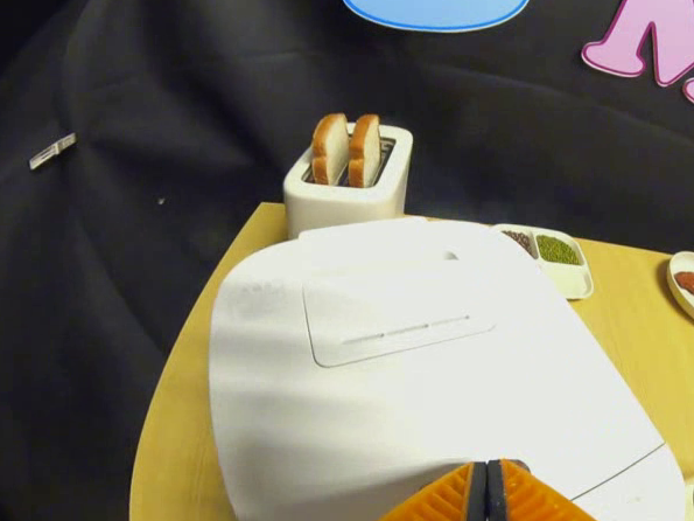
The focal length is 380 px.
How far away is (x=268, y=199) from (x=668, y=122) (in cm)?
71.6

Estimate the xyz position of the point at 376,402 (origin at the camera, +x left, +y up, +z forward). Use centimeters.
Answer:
(-1.1, -7.8, 17.2)

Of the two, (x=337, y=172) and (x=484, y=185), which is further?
(x=484, y=185)

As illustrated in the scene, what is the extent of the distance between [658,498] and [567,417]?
73mm

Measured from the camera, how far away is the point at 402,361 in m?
0.189

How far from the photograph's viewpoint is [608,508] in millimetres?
102

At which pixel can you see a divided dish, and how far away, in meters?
(553,259), 0.498 meters

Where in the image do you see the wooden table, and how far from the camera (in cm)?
(667,381), 31.4 cm

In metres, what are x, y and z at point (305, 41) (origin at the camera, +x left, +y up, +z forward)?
(0.095, 0.355, 0.460)

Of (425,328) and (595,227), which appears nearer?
(425,328)

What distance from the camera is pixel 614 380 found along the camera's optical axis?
157mm

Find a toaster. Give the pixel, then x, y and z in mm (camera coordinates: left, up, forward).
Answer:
(347, 173), at (5, 112, 422)

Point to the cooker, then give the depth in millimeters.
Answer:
(421, 369), 184 millimeters

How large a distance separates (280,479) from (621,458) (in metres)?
0.167

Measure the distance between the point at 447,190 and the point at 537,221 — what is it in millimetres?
186

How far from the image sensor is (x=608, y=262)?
0.504m

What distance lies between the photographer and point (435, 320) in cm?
20.9

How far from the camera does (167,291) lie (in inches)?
32.05

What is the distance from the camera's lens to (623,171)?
504mm

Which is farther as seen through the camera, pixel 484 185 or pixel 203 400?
pixel 484 185

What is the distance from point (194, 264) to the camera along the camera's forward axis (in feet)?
2.609
